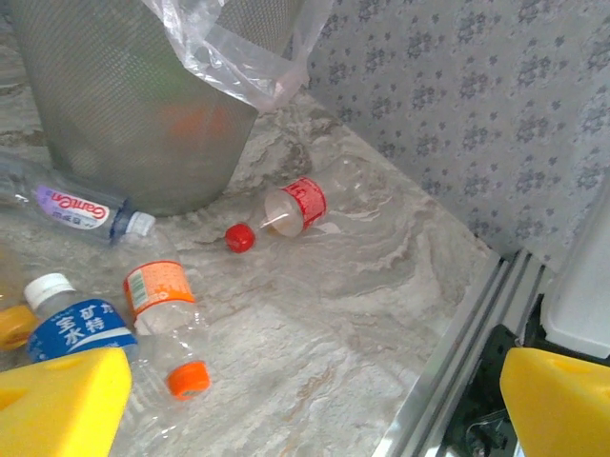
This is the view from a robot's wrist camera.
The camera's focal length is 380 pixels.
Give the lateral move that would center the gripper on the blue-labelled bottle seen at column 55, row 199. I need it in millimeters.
Left: 233 millimeters
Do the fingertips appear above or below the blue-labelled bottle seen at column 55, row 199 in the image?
Below
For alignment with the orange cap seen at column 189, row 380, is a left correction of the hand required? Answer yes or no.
Yes
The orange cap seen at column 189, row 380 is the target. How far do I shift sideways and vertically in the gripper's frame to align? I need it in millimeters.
Left: 95 millimeters, down: 156 millimeters
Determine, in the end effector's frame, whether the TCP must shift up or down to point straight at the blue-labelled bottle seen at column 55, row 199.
Down
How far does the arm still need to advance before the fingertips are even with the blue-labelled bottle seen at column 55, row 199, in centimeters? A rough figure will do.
24 centimeters
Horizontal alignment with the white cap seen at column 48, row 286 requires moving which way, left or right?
Left
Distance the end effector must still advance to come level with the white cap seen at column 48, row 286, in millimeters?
170 millimeters
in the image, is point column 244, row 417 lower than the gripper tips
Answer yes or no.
Yes
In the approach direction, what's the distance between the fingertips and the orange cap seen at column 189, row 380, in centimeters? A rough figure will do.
14 centimeters
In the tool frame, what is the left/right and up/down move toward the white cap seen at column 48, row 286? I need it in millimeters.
Left: 207 millimeters, down: 93 millimeters
